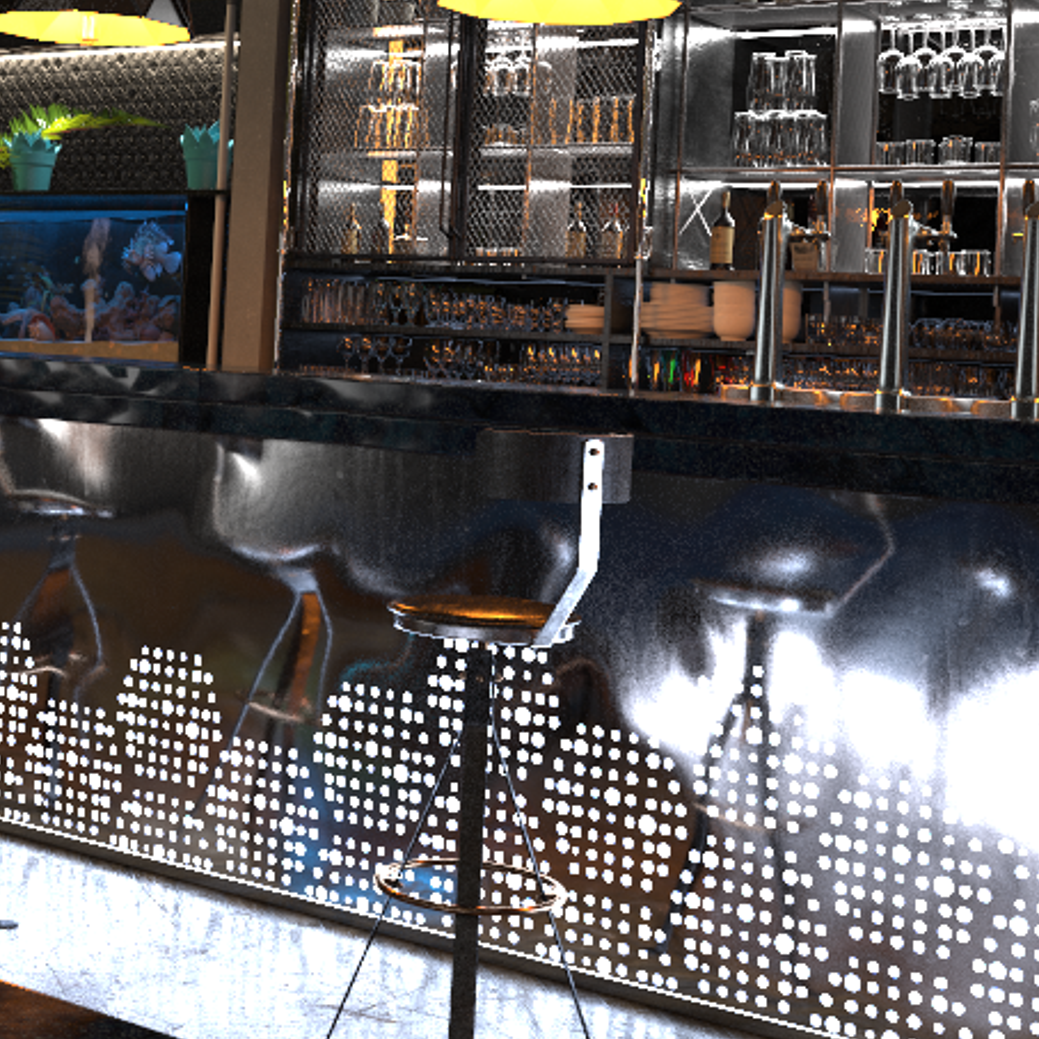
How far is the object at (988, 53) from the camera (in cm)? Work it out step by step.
Endpoints: (984, 18), (984, 97)
Actual size: about 25.6 cm
Size in pixels = 97 - 18 = 79 px
Focal length: about 2030 px
Distance = focal length * actual size / size in pixels = 2030 * 25.6 / 79 = 657.8 cm
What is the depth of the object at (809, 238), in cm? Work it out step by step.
Endpoints: (814, 191), (822, 272)
Actual size: about 28.4 cm
Size in pixels = sqrt((822 - 814)^2 + (272 - 191)^2) = 81 px
Distance = focal length * actual size / size in pixels = 2030 * 28.4 / 81 = 711.8 cm
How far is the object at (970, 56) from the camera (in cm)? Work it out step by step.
Endpoints: (971, 23), (971, 98)
Actual size: about 25.0 cm
Size in pixels = 98 - 23 = 75 px
Distance = focal length * actual size / size in pixels = 2030 * 25.0 / 75 = 676.7 cm
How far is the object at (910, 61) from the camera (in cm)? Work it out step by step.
Endpoints: (916, 31), (904, 100)
Actual size: about 23.9 cm
Size in pixels = sqrt((916 - 904)^2 + (100 - 31)^2) = 70 px
Distance = focal length * actual size / size in pixels = 2030 * 23.9 / 70 = 693.1 cm
